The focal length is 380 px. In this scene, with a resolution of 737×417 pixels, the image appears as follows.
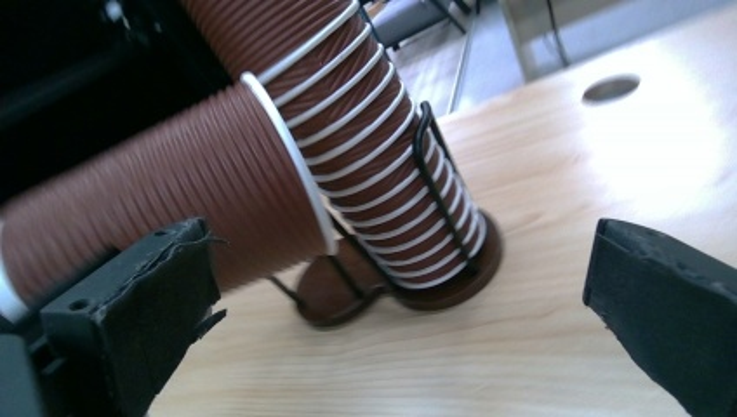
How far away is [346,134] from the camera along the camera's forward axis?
0.21 metres

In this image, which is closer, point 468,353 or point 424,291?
point 468,353

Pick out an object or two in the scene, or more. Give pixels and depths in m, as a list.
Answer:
- held cup (176, 209): 0.131 m

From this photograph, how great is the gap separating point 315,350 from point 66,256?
0.755 feet

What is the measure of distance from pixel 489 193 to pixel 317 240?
0.811 feet

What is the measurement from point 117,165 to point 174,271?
8.7 cm

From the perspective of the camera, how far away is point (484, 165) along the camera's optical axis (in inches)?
15.51

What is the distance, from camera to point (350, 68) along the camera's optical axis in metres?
0.20

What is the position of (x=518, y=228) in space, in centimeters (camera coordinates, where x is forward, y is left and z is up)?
(30.6, -12.4, -1.6)

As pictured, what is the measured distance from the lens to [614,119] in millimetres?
343

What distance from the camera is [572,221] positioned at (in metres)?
0.28

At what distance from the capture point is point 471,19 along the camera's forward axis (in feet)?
10.41

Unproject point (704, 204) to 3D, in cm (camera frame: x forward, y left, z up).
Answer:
(23.9, -21.6, 0.3)

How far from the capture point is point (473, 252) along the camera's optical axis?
28.0 cm

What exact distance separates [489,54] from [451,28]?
42.26 inches

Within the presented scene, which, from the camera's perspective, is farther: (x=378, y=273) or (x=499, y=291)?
(x=378, y=273)

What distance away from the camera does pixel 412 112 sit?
236 mm

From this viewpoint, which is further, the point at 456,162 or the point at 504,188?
the point at 456,162
